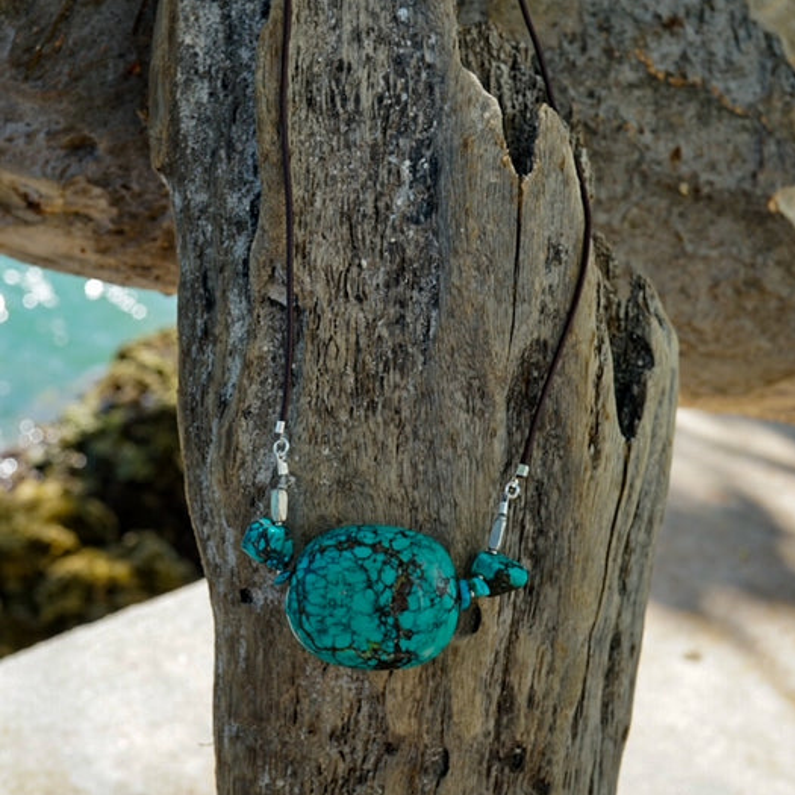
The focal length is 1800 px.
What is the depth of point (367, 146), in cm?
46.3
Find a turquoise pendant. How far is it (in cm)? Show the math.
Location: (376, 592)
Edge pixels: (243, 547), (521, 586)
Apparent size = √((521 - 243)² + (586 - 547)²) = 281 px
Physical size ≈ 6.8 cm
Distance from the camera = focal length × physical size / apparent size = 1800 × 6.8 / 281 = 43.6 cm
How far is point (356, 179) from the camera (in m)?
0.462
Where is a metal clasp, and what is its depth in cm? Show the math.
Location: (282, 474)
Edge pixels: (279, 523), (282, 421)
Apparent size = √((282 - 279)² + (523 - 421)²) = 102 px
Physical size ≈ 2.5 cm
Distance from the camera = focal length × physical size / apparent size = 1800 × 2.5 / 102 = 44.1 cm
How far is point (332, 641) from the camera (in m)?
0.434
